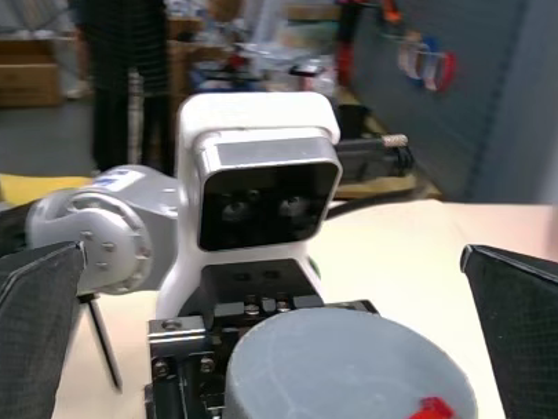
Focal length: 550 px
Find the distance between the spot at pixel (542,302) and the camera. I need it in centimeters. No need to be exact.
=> 8
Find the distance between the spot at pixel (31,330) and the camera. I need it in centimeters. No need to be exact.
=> 7
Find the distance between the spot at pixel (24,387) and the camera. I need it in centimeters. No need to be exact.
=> 7
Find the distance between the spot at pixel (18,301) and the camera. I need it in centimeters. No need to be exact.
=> 7
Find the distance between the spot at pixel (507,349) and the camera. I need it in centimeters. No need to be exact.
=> 9
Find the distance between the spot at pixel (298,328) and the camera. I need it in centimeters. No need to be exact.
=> 11
